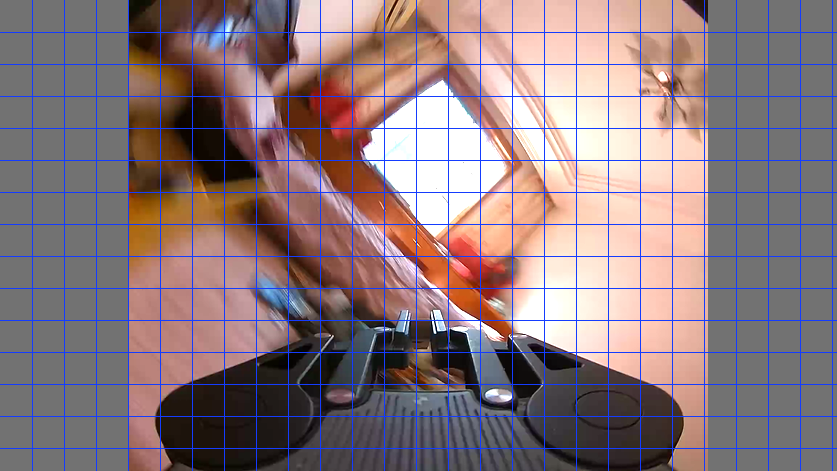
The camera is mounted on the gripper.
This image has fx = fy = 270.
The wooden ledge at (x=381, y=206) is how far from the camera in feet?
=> 8.4 ft.
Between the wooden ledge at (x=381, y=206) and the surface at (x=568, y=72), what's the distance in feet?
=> 7.4 ft.
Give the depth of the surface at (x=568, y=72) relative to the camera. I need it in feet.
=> 5.9 ft.
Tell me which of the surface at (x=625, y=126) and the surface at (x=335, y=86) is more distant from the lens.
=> The surface at (x=335, y=86).
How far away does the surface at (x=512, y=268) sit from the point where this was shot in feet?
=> 9.6 ft.
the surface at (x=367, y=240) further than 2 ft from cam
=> Yes.
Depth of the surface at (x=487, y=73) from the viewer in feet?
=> 8.1 ft.
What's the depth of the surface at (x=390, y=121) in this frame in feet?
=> 9.1 ft.
